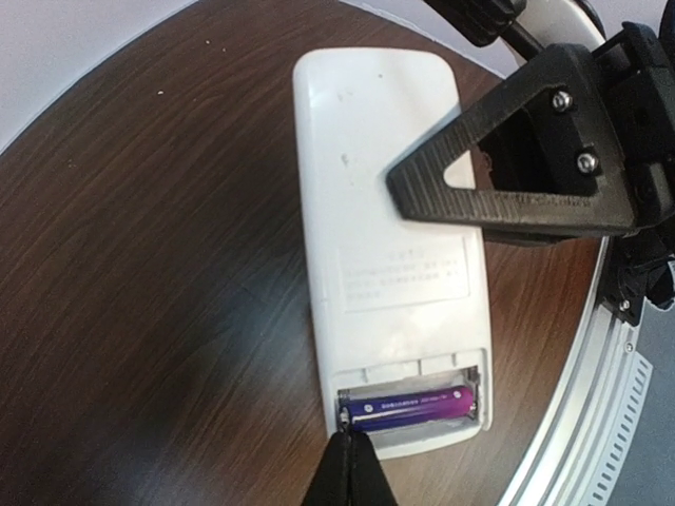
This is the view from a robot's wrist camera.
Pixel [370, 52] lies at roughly 9.9 cm from the camera.
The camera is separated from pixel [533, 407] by 27.1 cm.
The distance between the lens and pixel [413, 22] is 47.2 cm.
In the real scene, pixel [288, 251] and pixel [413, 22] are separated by 44.1 cm, point to point.
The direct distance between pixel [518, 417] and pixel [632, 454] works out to 16.7 cm.
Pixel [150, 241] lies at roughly 29.1 cm from the camera.
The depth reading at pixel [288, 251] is 30.1 cm.
